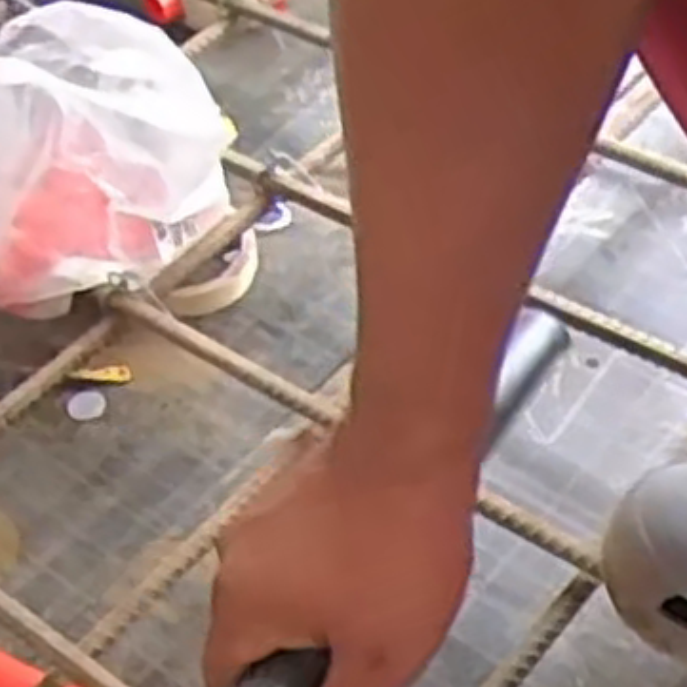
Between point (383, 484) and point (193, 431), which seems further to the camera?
point (193, 431)

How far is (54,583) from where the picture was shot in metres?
0.708

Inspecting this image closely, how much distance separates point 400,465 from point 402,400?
2.3 cm

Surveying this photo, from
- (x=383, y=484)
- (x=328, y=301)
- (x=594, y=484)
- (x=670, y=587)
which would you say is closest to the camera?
(x=383, y=484)

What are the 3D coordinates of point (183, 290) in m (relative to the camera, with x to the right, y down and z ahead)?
(-0.098, -0.032, 0.814)

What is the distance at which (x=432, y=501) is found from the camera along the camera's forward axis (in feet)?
1.448

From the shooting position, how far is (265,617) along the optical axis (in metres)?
0.458

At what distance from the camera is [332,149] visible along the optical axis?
839mm

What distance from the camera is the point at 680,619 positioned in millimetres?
531

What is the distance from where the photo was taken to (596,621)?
2.169ft

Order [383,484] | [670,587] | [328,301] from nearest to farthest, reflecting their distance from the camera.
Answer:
1. [383,484]
2. [670,587]
3. [328,301]

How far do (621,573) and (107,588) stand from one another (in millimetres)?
292

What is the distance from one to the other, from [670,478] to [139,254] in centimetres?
35.0

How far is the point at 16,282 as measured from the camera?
0.755 m

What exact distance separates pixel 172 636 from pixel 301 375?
0.187m

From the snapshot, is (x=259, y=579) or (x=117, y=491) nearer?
(x=259, y=579)

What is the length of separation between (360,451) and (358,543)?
1.31 inches

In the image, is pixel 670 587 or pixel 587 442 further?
pixel 587 442

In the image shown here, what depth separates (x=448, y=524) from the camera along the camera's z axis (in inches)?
17.52

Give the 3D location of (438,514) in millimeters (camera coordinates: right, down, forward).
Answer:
(32, 58, 443)

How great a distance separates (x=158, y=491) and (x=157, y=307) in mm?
104

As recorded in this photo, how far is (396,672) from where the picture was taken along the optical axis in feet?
1.490

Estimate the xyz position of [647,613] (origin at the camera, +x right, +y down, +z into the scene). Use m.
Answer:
(0.124, 0.110, 0.535)
